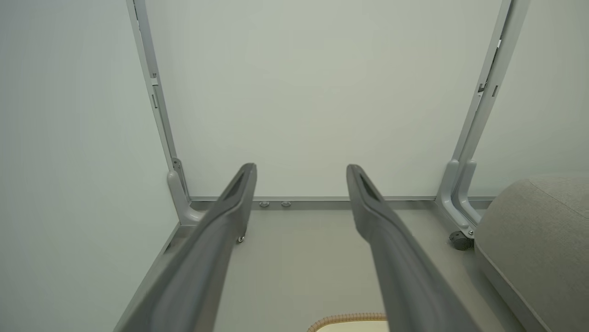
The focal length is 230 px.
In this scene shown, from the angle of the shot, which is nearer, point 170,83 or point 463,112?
point 170,83

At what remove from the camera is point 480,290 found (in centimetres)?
56.9

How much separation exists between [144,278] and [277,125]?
50.6cm

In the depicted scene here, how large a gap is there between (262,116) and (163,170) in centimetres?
30.1

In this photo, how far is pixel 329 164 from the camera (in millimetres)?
743

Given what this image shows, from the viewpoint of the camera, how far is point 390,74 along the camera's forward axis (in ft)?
2.043

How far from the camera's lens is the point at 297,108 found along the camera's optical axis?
2.150 feet

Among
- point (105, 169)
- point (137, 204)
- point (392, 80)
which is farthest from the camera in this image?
point (392, 80)

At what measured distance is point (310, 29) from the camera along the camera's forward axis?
56.5cm

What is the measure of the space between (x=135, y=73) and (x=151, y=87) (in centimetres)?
6.0

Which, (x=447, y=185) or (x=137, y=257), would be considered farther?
(x=447, y=185)

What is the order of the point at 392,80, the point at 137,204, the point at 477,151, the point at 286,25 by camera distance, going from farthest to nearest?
1. the point at 477,151
2. the point at 392,80
3. the point at 286,25
4. the point at 137,204

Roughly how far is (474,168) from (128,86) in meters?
1.013

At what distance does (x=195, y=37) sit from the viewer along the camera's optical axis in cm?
56.0

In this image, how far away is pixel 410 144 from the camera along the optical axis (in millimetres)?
722

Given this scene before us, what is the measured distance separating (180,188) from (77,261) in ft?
0.999

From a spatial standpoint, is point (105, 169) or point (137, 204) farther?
point (137, 204)

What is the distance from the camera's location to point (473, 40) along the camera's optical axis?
1.937 ft

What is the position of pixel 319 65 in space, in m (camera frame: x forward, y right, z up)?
(0.606, 0.066, 0.255)

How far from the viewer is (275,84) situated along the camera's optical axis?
0.623m

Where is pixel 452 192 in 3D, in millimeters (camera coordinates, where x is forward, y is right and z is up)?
(795, 560, -113)

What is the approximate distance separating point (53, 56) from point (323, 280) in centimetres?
69.1

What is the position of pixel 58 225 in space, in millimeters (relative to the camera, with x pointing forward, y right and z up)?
(308, -342, -94)
